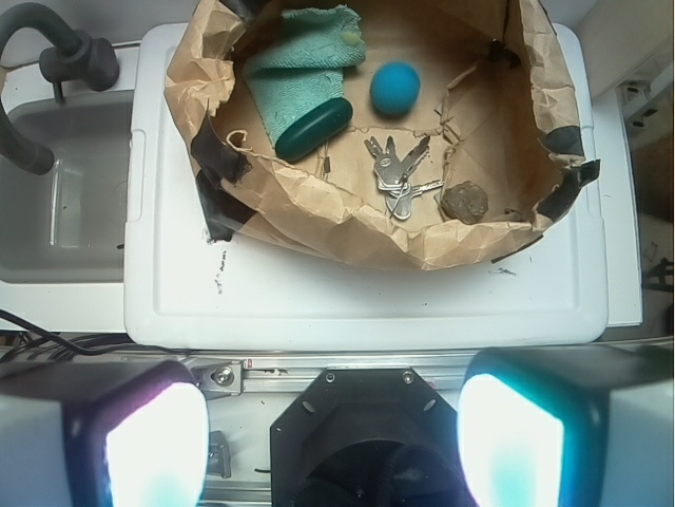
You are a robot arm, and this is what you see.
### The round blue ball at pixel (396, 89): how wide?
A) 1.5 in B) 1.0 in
A) 1.5 in

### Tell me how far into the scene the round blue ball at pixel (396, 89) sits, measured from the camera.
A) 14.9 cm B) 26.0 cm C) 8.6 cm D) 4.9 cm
B) 26.0 cm

